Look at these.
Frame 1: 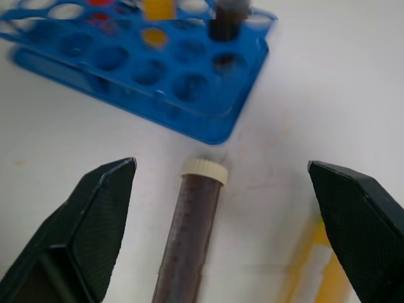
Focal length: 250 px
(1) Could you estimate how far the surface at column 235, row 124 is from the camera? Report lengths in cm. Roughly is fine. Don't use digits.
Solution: twenty-three centimetres
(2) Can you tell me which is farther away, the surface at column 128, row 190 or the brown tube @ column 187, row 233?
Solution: the brown tube @ column 187, row 233
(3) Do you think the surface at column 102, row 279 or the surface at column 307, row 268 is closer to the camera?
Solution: the surface at column 102, row 279
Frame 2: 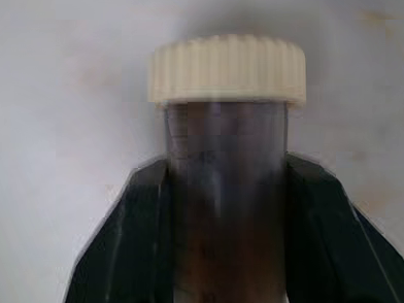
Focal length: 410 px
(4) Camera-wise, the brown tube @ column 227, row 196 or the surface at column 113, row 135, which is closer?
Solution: the brown tube @ column 227, row 196
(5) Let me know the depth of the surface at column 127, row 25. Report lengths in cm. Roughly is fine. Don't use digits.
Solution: eleven centimetres
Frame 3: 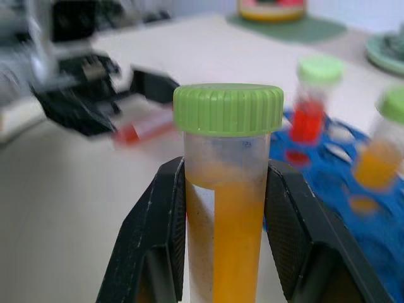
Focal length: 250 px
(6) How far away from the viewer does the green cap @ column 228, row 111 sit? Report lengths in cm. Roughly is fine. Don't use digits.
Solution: seven centimetres
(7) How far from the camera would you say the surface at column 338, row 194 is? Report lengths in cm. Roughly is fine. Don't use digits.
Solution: nineteen centimetres
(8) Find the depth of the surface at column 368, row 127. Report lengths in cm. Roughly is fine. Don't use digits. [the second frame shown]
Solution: twelve centimetres
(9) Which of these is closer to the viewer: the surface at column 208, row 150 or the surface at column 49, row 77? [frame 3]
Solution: the surface at column 208, row 150
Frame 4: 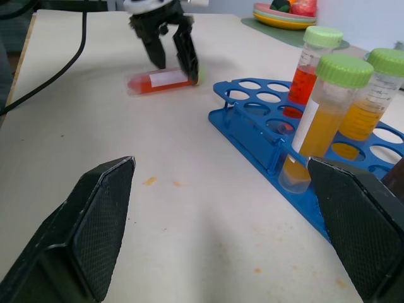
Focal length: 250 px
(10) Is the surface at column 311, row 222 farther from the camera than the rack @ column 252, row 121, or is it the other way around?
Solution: the rack @ column 252, row 121
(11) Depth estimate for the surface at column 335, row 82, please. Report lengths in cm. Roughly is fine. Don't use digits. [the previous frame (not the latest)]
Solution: nineteen centimetres
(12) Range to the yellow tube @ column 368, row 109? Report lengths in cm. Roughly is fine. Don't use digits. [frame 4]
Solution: twenty-one centimetres
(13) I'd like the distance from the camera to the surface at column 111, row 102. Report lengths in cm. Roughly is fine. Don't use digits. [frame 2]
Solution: eleven centimetres
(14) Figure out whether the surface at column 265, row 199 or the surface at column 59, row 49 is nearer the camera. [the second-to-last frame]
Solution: the surface at column 265, row 199
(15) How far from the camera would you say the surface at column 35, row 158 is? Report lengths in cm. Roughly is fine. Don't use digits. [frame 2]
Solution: eleven centimetres
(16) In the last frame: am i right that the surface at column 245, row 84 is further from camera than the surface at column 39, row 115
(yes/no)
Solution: yes
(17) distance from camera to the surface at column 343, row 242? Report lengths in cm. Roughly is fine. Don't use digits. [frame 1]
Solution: eight centimetres
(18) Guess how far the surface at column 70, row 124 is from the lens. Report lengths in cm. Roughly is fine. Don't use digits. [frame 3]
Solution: seventeen centimetres
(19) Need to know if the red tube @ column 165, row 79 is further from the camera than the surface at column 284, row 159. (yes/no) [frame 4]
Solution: yes
